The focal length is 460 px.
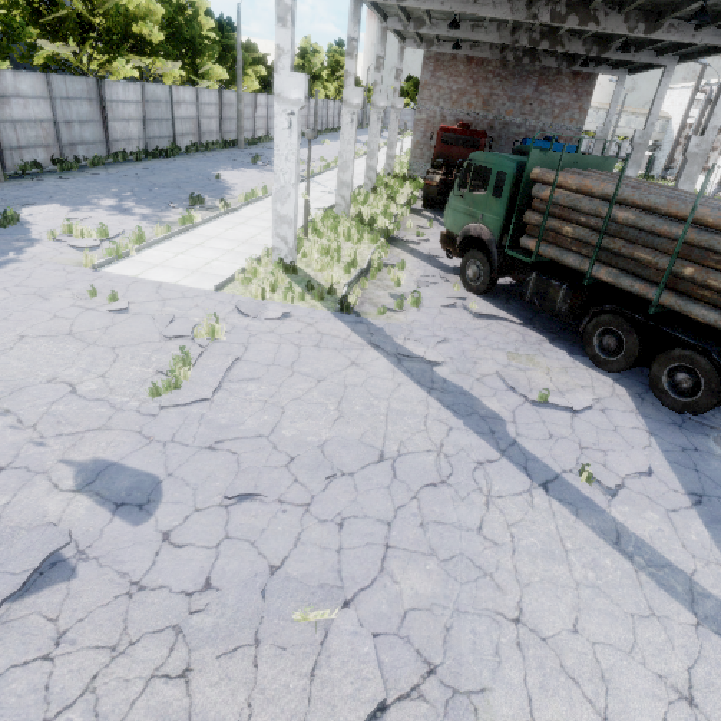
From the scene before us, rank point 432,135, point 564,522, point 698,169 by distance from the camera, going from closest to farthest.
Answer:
1. point 564,522
2. point 698,169
3. point 432,135

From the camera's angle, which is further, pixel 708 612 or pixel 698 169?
pixel 698 169

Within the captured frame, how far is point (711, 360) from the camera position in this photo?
7695mm

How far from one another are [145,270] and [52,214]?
593cm

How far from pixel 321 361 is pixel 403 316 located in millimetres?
3012

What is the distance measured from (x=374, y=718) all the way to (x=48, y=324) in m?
8.65

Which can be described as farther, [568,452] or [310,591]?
[568,452]

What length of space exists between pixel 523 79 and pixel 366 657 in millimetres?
31332

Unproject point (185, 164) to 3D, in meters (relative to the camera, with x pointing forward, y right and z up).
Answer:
(25.73, -9.66, 11.02)

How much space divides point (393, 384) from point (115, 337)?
207 inches

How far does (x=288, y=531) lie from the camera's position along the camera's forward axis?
5.51 metres

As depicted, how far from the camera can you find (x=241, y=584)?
4.86 meters

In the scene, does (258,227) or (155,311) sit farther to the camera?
(258,227)

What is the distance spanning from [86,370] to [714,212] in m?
10.6

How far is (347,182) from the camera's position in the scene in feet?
60.3

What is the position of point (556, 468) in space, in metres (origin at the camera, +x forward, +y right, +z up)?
(6.78, 2.96, -1.60)

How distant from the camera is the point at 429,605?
485 cm

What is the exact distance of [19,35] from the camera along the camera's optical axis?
67.5 ft

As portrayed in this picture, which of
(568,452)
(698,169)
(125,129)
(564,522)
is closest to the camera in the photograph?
(564,522)

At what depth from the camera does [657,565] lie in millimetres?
5440

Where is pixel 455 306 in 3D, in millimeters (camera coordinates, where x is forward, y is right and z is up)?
(11844, 2517, 1459)

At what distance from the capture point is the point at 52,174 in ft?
64.9

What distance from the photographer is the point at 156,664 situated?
4258 mm
